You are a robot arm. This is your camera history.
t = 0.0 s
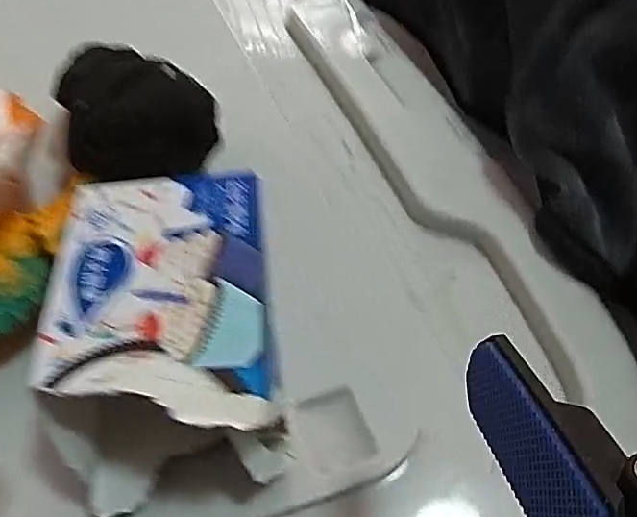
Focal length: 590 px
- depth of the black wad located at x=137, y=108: 19.0 cm
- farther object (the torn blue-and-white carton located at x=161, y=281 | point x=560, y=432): the torn blue-and-white carton located at x=161, y=281
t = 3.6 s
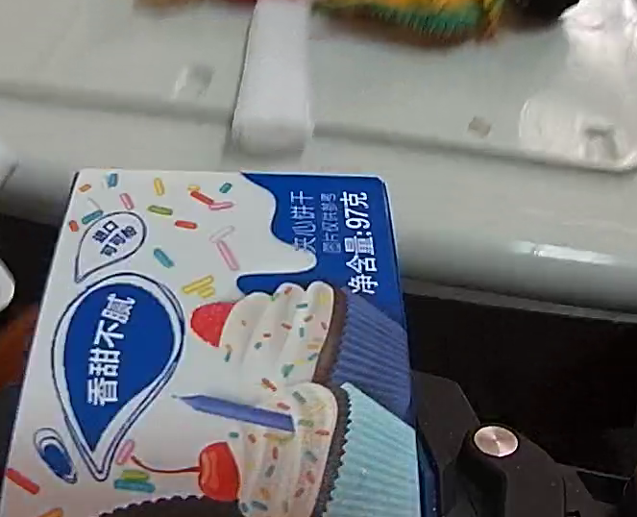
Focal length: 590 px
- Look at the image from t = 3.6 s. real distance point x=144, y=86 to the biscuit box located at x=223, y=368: 27.6 cm
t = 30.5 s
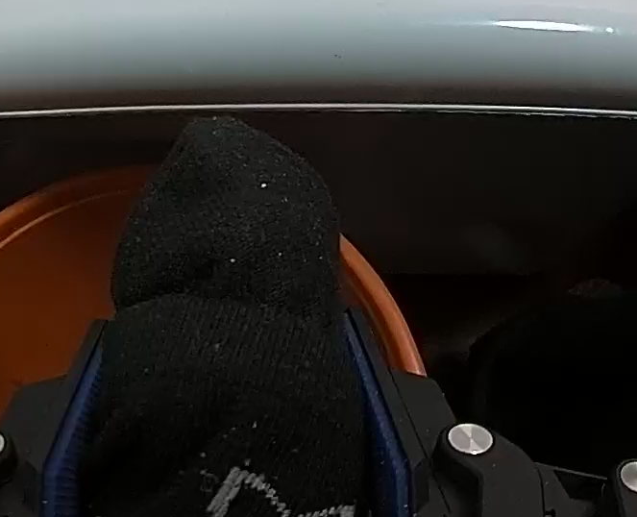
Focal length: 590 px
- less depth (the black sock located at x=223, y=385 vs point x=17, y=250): the black sock located at x=223, y=385
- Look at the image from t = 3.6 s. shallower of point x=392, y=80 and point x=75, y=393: point x=75, y=393
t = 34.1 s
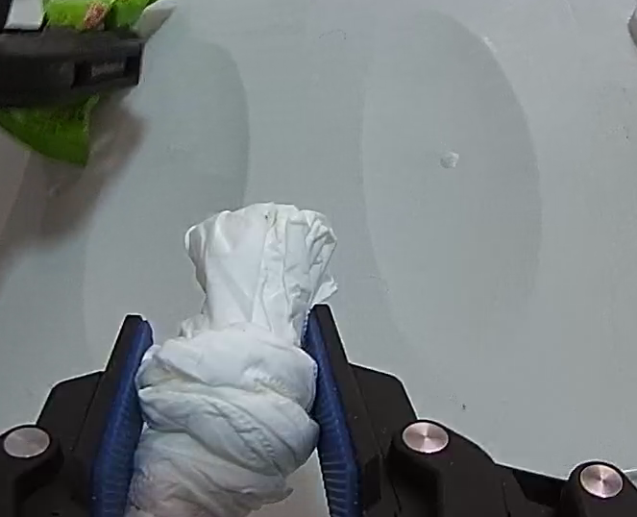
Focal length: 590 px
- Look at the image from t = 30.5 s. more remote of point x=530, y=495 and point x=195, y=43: point x=195, y=43
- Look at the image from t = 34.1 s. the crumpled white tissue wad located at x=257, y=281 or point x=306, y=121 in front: the crumpled white tissue wad located at x=257, y=281
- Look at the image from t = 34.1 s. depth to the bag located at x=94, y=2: 25.6 cm
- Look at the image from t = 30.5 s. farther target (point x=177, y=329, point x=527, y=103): point x=527, y=103
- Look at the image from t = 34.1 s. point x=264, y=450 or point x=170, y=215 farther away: point x=170, y=215
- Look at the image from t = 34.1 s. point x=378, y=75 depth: 26.3 cm
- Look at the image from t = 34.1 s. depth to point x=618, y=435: 16.6 cm
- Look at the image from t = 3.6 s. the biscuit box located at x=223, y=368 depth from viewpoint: 7.8 cm
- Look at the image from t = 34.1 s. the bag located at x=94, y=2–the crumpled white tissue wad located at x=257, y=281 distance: 22.6 cm
